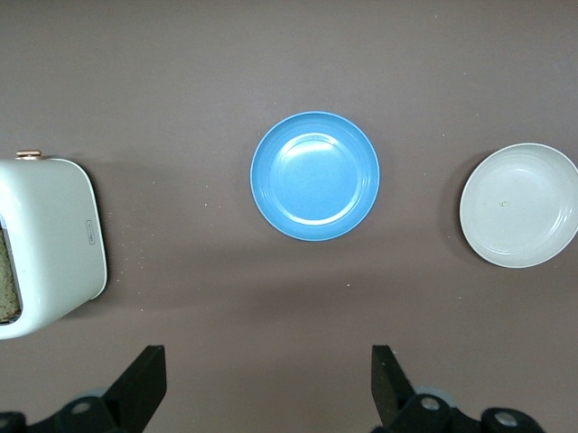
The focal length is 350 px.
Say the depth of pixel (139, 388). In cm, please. 12.5
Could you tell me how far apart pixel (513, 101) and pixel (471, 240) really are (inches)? 9.0
